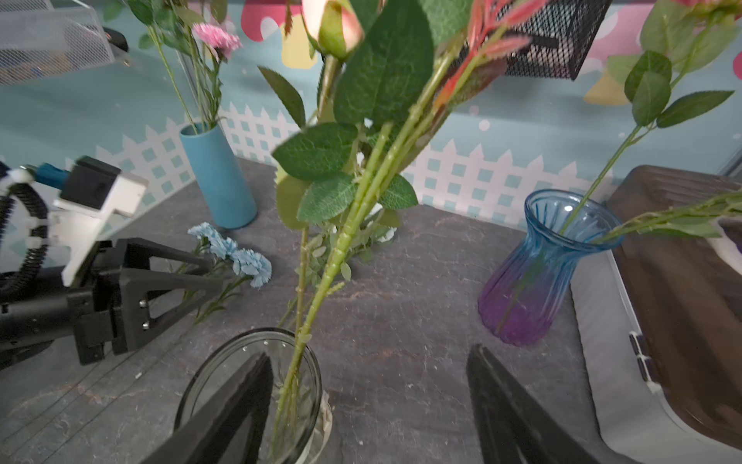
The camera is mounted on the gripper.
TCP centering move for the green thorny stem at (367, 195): 0.0 centimeters right; 4.2 centimeters up
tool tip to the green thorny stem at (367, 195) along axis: 6.0 centimeters
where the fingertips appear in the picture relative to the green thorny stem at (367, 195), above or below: below
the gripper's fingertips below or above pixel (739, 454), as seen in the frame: above
